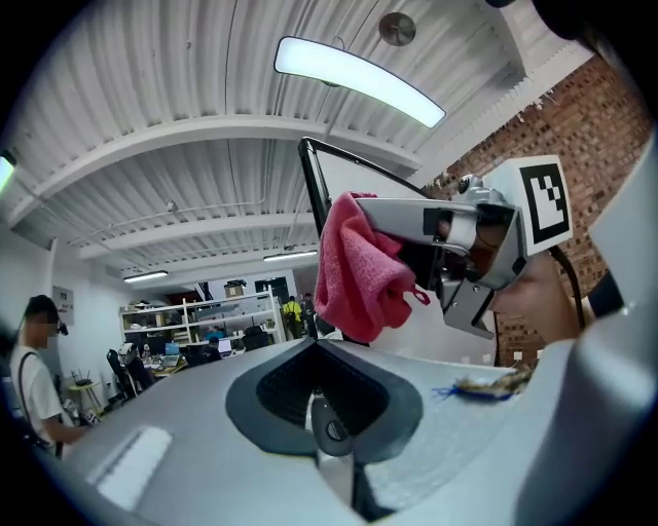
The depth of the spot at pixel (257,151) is 1170 mm.
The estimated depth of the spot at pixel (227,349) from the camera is 2217 mm.
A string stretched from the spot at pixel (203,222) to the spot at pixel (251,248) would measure 1347 mm.
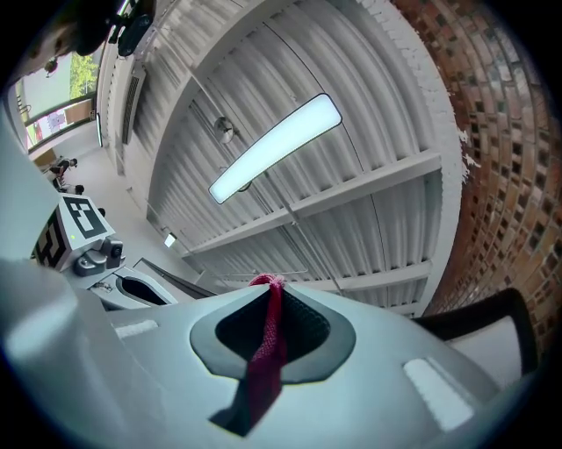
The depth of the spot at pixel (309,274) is 2090 mm.
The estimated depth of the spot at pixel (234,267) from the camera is 2921 mm.
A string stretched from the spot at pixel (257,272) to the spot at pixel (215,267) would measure 1496 mm.
